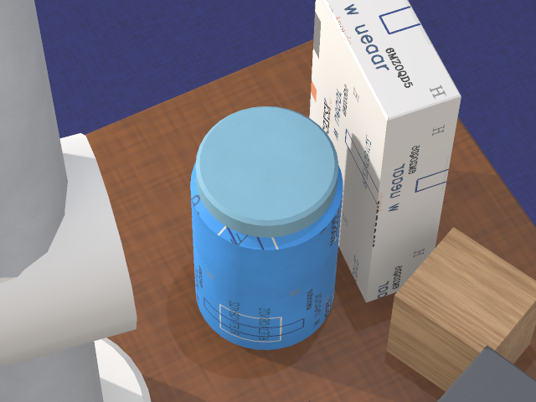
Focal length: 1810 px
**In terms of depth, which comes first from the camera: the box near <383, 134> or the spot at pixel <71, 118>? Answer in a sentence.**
Between the box near <383, 134> and the spot at pixel <71, 118>, the lens is nearest to the box near <383, 134>.

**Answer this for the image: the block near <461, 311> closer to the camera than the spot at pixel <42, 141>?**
nope

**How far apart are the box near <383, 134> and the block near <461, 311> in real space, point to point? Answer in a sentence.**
Between the box near <383, 134> and the block near <461, 311>, the distance is 5 inches.

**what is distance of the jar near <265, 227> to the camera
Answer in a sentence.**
The range from the camera to the jar near <265, 227> is 35 inches.

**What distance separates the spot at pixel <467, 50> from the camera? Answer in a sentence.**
In this image, the depth of the spot at pixel <467, 50> is roughly 85 inches.

